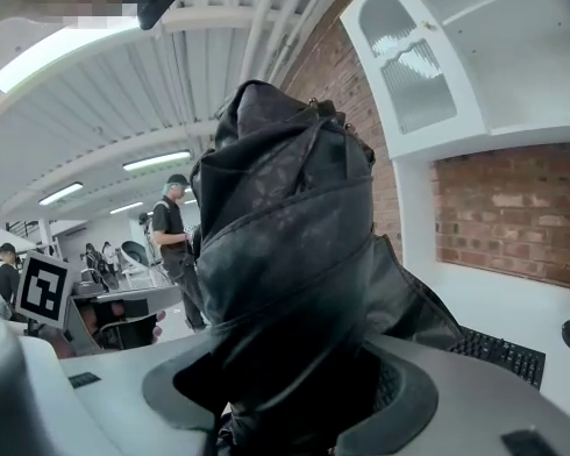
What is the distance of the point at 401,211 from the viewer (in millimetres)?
526

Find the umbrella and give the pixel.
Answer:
(283, 241)

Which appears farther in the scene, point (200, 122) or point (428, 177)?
point (200, 122)

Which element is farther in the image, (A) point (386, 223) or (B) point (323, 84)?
(B) point (323, 84)

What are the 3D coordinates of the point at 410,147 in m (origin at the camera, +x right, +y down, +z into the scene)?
(0.363, -0.244, 0.431)

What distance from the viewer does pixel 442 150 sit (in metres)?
0.409

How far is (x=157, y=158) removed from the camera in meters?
2.548

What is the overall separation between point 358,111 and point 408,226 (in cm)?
78.8

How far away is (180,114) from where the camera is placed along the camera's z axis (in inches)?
85.23

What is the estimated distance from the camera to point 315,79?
3.798 feet

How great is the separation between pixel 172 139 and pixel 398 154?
3.148 meters

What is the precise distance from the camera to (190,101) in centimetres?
197.2

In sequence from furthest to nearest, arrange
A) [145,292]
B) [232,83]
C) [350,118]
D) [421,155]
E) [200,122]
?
[200,122] → [232,83] → [350,118] → [421,155] → [145,292]

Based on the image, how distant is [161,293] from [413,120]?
0.675m

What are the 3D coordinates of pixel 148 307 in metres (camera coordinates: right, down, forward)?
(-0.152, 0.085, 0.154)

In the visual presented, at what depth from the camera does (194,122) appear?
249.6cm

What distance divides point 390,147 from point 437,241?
0.510 meters

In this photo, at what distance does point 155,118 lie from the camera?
2.008 meters
